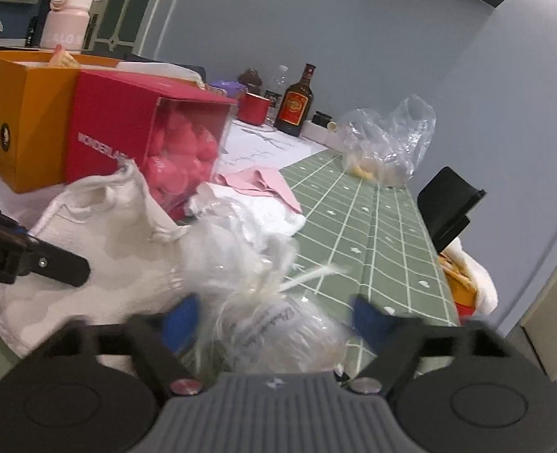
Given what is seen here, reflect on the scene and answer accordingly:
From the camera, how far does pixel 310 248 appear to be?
31.8 centimetres

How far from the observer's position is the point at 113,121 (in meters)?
0.193

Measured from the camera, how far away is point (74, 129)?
0.218 metres

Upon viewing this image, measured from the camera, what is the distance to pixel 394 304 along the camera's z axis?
10.63 inches

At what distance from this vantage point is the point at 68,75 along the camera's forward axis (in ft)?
0.643

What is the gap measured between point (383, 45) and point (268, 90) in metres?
0.465

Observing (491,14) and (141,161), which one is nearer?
(141,161)

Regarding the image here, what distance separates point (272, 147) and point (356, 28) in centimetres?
68.1

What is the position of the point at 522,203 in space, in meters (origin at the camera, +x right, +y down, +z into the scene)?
(0.984, -0.092, 0.945)

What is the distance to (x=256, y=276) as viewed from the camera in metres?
0.130

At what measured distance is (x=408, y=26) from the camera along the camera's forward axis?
2.884 feet

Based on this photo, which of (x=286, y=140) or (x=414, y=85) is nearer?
(x=286, y=140)

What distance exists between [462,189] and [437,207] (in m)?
0.088

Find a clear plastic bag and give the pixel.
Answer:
(387, 142)

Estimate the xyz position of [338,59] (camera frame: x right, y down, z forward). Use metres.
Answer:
(0.224, -0.619, 1.003)

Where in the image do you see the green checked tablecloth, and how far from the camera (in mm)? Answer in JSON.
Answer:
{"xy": [363, 228], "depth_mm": 428}

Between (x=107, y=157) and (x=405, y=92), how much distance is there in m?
1.061

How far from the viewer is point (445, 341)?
75 mm

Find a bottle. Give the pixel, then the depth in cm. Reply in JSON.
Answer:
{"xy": [296, 103], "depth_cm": 93.4}

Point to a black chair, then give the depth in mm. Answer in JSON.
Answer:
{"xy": [449, 204], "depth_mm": 639}
